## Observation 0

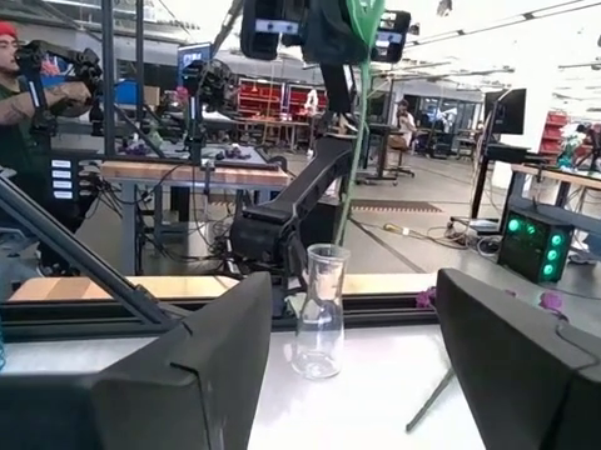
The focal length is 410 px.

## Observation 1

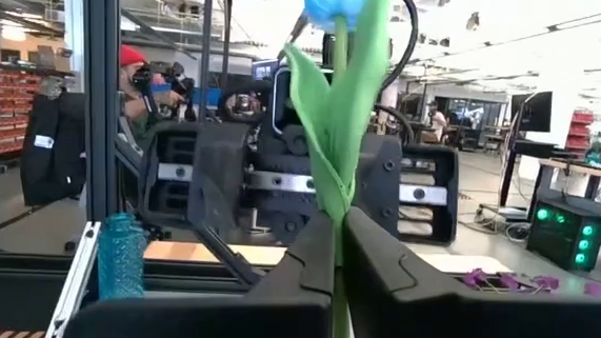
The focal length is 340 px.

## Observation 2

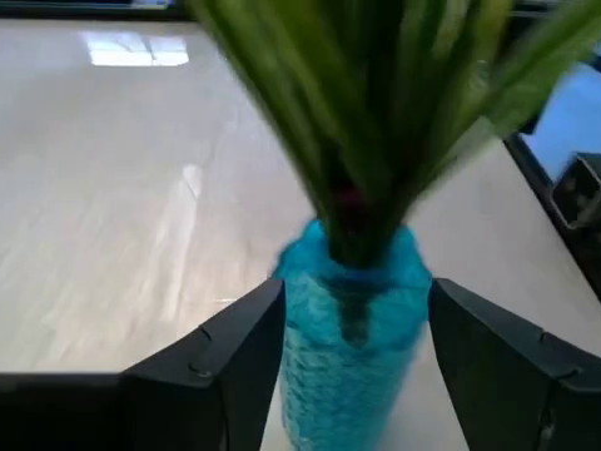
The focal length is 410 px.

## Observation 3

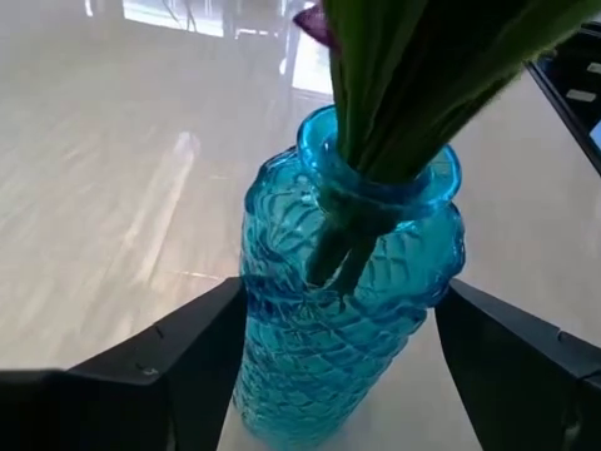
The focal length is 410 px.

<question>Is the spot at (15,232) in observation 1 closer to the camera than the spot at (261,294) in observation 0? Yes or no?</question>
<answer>No.</answer>
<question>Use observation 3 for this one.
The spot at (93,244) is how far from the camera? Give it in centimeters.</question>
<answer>22.6 cm.</answer>
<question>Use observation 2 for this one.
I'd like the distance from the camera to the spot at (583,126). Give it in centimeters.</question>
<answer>208.9 cm.</answer>
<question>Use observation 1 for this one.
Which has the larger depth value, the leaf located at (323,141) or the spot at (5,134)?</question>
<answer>The spot at (5,134).</answer>
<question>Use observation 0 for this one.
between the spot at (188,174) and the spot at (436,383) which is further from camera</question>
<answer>The spot at (188,174).</answer>
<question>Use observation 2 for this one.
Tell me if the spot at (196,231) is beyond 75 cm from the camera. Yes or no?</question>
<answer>No.</answer>
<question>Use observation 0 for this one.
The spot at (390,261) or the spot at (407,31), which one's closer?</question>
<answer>The spot at (407,31).</answer>
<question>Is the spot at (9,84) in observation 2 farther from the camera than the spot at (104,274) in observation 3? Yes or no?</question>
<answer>Yes.</answer>
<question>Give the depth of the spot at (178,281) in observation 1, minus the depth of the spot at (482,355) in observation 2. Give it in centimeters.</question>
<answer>45.6 cm.</answer>
